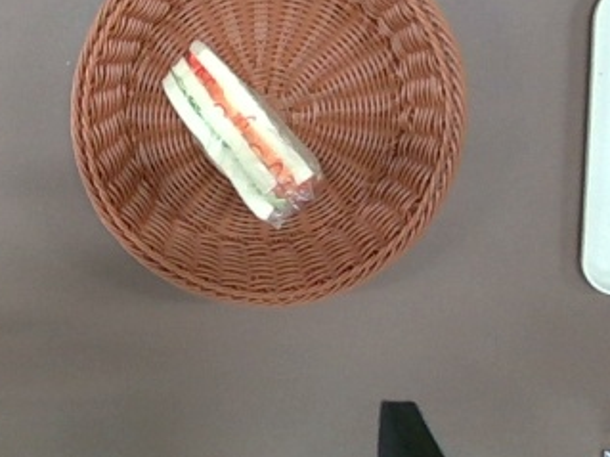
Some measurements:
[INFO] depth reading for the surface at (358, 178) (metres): 0.615
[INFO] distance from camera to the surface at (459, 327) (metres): 0.678
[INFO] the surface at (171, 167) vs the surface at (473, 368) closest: surface at (171, 167)
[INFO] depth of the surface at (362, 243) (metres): 0.607
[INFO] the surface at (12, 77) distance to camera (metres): 0.570
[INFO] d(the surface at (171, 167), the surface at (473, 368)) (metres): 0.324
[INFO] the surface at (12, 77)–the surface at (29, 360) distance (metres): 0.251
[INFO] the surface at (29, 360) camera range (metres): 0.646
